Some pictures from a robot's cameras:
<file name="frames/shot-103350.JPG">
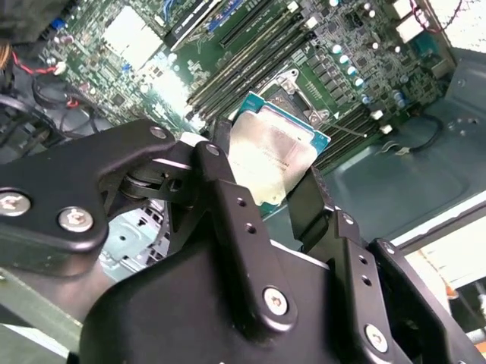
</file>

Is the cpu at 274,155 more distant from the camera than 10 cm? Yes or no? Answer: yes
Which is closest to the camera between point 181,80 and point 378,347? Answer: point 378,347
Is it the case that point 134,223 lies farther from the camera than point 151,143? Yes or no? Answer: yes
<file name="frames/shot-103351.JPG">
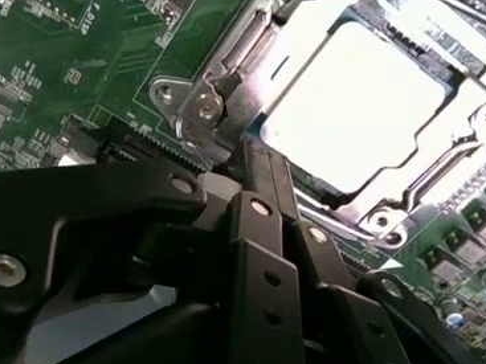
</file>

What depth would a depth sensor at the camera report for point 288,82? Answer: 15.2 cm
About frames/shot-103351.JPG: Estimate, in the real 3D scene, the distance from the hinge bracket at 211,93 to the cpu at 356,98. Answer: 4.2 cm
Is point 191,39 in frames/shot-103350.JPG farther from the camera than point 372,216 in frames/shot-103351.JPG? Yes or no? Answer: yes
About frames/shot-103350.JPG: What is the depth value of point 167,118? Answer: 33.7 cm
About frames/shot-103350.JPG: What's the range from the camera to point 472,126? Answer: 24.1 cm
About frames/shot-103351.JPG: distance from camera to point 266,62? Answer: 15.0 cm
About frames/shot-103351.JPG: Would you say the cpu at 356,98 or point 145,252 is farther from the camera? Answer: the cpu at 356,98
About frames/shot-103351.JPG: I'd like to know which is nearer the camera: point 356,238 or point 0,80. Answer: point 0,80
